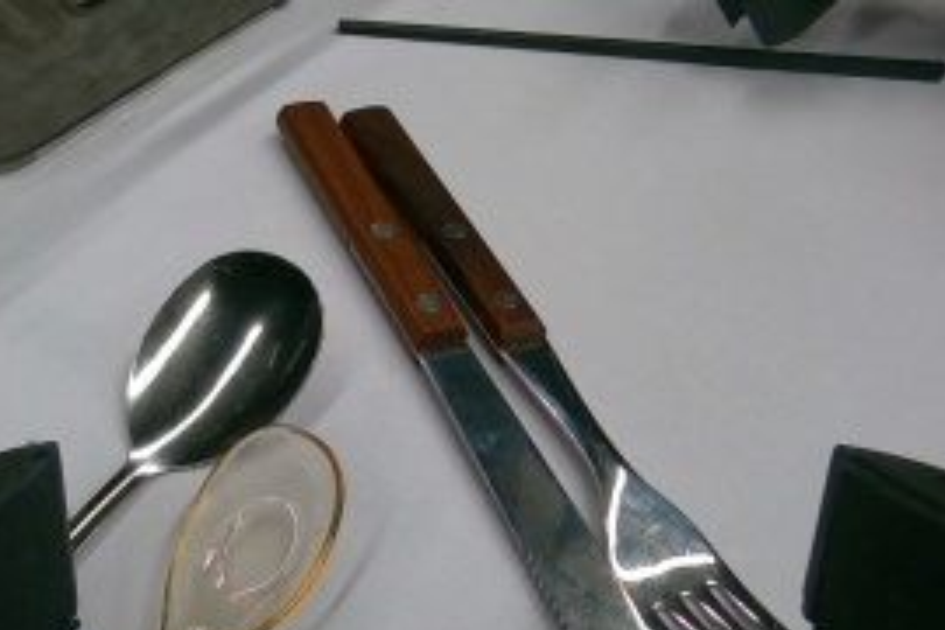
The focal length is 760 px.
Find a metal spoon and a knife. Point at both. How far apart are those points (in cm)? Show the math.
Metal spoon: pixel (215, 358), depth: about 15.8 cm
Knife: pixel (470, 404), depth: about 16.6 cm
Gap across the image: about 5.5 cm
Depth gap = 16.6 - 15.8 = 0.8 cm
Total distance = sqrt(gap across the image^2 + depth gap^2) = sqrt(5.5^2 + 0.8^2) = 5.6 cm
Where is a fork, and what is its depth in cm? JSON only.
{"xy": [610, 488], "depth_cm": 15.8}
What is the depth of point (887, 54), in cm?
30.8
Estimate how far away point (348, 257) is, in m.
0.200
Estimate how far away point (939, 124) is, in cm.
27.5
